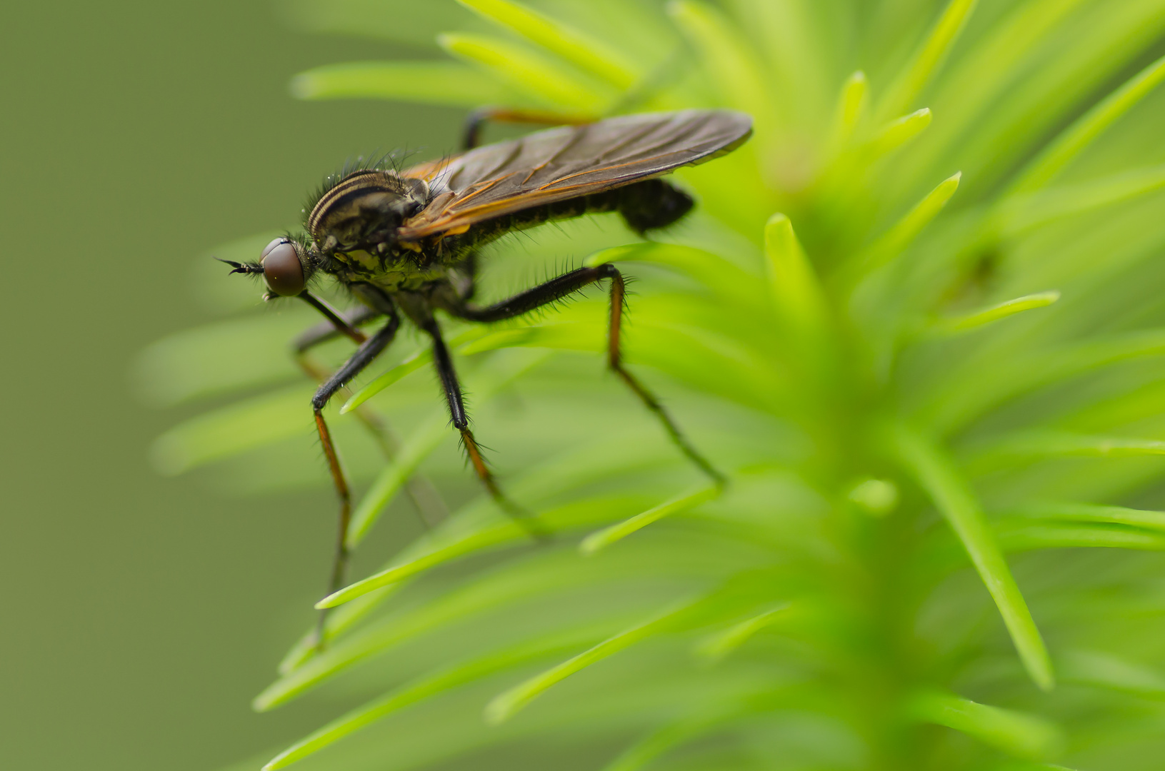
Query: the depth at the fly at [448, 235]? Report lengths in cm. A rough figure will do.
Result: 4cm
